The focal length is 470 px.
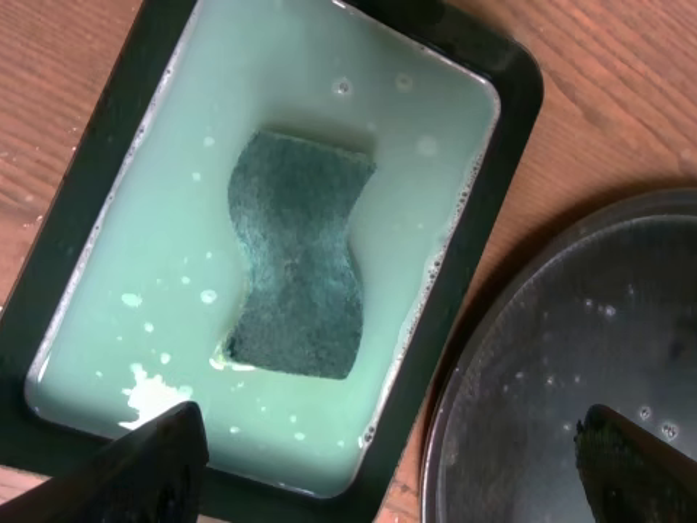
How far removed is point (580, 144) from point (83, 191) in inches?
10.98

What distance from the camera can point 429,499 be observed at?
273 millimetres

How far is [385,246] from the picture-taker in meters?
0.26

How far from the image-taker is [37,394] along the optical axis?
0.24 meters

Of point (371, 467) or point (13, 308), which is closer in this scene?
point (13, 308)

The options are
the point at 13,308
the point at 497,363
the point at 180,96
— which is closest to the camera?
the point at 13,308

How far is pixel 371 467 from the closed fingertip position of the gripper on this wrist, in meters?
0.19

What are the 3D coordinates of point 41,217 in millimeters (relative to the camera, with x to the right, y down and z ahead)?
(-149, -22, 243)

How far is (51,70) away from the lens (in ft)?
0.79

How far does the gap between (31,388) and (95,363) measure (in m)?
0.03

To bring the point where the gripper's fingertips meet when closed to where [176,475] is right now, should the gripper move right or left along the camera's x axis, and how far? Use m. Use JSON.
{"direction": "left", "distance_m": 0.039}

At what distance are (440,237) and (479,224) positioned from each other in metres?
0.02

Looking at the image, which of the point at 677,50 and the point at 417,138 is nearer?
the point at 417,138

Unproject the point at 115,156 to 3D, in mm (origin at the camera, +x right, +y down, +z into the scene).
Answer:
(-113, -52, 241)

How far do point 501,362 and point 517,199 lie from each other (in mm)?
99

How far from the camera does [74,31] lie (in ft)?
0.79

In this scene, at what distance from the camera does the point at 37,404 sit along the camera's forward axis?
0.790 ft

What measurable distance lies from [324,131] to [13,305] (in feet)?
0.55

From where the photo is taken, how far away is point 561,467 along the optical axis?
289 mm

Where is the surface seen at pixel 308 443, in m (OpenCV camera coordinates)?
(-0.021, 0.100, 0.262)

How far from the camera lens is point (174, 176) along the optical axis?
0.811ft

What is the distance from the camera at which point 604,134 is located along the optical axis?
28.7 cm

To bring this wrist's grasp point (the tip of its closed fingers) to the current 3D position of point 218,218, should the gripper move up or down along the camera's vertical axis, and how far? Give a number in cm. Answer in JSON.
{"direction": "up", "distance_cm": 5.6}

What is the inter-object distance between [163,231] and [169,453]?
0.18m

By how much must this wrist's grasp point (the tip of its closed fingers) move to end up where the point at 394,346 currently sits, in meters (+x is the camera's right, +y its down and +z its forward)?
(0.018, 0.014, 0.172)

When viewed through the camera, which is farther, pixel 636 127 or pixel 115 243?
pixel 636 127

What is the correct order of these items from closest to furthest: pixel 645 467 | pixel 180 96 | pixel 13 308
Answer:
pixel 645 467, pixel 13 308, pixel 180 96
